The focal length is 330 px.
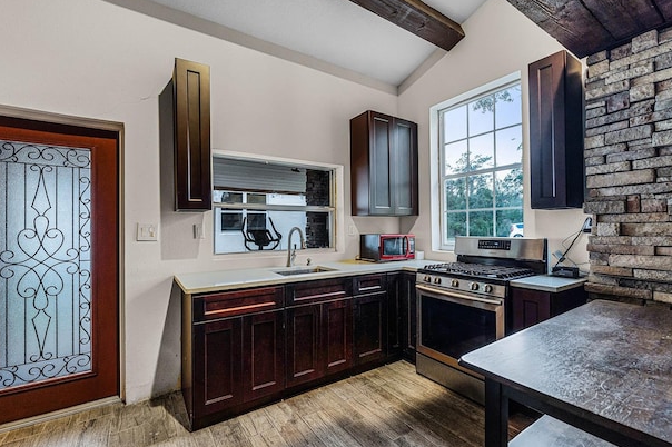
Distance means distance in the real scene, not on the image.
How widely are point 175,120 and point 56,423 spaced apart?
2.13m

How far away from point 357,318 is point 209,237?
138 centimetres

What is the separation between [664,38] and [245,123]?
108 inches

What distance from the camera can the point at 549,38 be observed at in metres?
2.48

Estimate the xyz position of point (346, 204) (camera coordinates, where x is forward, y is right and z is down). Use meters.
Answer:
(3.45, 0.11, -0.21)

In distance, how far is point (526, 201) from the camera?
2686mm

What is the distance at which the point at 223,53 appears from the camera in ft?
8.94

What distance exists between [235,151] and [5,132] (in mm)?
1428

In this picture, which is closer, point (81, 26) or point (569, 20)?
point (569, 20)

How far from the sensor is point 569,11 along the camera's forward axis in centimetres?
158

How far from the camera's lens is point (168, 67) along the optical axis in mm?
2510

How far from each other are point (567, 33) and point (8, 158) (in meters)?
3.41

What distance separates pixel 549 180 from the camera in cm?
225

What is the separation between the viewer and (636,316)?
148 centimetres

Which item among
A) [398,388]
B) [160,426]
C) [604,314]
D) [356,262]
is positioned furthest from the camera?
[356,262]

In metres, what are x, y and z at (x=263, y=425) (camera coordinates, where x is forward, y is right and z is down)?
(2.05, -0.46, 1.28)

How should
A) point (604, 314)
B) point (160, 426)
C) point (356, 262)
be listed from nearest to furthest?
point (604, 314) < point (160, 426) < point (356, 262)

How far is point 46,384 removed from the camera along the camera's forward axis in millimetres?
2131

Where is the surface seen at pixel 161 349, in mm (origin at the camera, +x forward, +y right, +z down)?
(2453, -1315, 954)

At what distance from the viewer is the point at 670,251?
1.68m

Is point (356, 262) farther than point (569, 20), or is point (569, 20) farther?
point (356, 262)

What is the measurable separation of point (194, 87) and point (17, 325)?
1922 millimetres

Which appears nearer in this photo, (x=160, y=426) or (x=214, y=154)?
(x=160, y=426)
